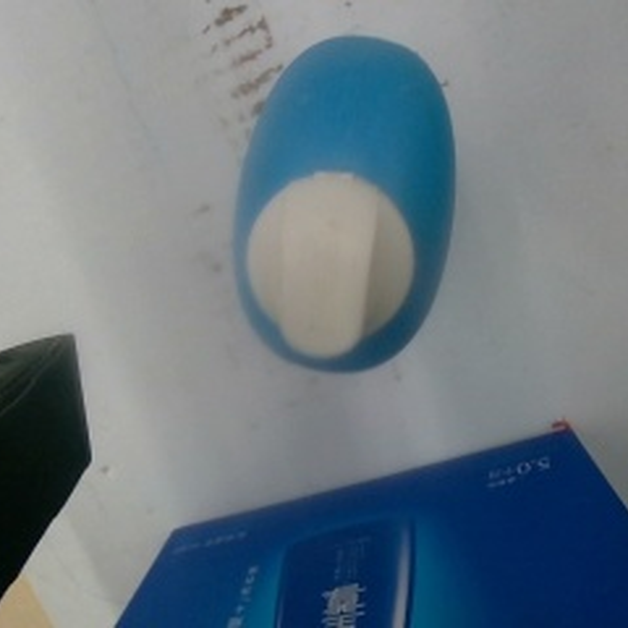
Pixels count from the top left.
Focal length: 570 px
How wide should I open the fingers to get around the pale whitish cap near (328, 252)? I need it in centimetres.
about 3.2 cm

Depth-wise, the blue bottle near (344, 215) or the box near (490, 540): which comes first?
the blue bottle

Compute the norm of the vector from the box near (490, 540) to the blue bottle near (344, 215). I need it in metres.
about 0.196 m

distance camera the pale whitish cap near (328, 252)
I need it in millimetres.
about 107 mm

